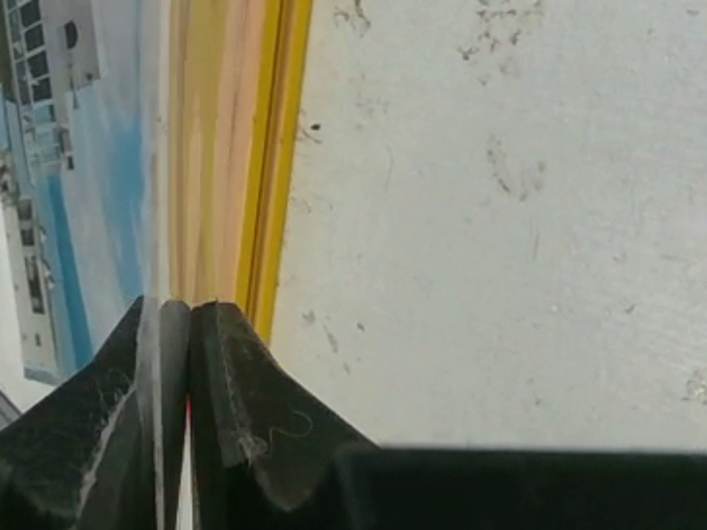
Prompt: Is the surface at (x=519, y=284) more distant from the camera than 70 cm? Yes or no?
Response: No

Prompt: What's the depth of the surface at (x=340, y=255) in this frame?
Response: Somewhere near 36.3 cm.

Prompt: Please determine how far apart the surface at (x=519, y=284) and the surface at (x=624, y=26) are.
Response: Roughly 9.0 cm in a straight line.

